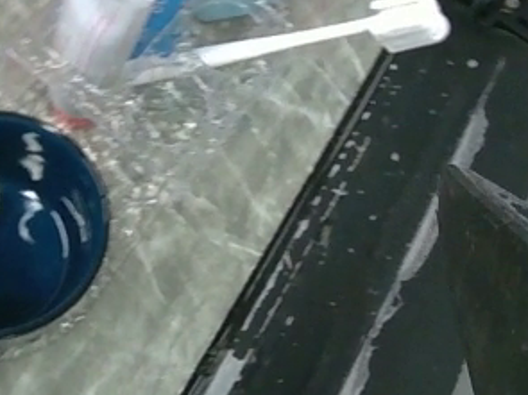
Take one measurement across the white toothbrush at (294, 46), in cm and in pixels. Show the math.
Physical span ≈ 14.0 cm
Edges: (127, 82), (443, 14)
Apparent span = √((443 - 127)² + (82 - 14)²) = 323 px
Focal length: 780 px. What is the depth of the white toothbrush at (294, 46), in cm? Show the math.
Distance from the camera = focal length × physical span / apparent span = 780 × 14.0 / 323 = 33.8 cm
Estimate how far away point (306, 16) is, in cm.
47.9
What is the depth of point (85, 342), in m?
0.371
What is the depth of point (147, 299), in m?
0.387
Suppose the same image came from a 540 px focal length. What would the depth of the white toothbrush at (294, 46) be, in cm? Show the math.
Distance from the camera = focal length × physical span / apparent span = 540 × 14.0 / 323 = 23.4 cm
